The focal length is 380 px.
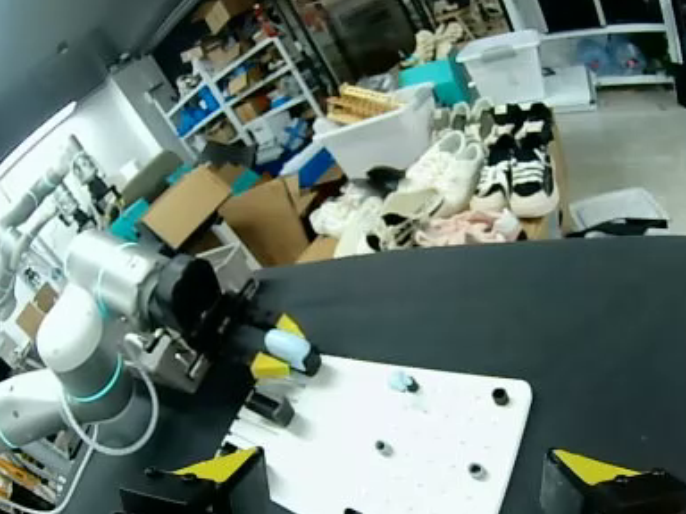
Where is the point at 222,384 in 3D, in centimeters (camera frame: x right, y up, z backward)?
(-16.7, -16.4, -46.9)

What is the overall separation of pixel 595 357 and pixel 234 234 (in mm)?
1607

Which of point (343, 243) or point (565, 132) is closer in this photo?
point (343, 243)

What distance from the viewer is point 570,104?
106.6cm

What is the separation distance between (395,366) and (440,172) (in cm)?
74.1

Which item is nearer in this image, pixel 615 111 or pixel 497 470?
pixel 497 470

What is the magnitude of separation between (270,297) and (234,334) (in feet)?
0.556

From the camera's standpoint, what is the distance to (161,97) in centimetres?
461.7

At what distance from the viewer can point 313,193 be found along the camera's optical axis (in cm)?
210.5

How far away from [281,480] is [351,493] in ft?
0.254

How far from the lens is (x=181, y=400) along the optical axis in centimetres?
49.7

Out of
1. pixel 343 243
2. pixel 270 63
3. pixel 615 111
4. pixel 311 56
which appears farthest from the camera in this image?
pixel 270 63

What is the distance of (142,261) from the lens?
412 millimetres

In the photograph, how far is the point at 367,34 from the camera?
3.557m

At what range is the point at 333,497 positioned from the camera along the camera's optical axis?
10.16 inches

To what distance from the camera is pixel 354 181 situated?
1.197 m

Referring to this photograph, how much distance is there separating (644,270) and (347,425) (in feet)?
1.026

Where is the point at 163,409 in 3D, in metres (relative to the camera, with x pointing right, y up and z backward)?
(-0.289, -0.221, -0.507)

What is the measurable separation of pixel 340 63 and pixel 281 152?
3.450ft

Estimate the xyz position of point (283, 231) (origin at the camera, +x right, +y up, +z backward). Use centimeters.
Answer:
(-27.8, 12.3, -173.8)

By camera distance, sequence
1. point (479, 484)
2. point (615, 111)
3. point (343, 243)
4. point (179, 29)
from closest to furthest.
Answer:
point (479, 484), point (343, 243), point (615, 111), point (179, 29)

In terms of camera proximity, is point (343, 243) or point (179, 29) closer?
point (343, 243)

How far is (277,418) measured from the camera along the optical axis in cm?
32.5
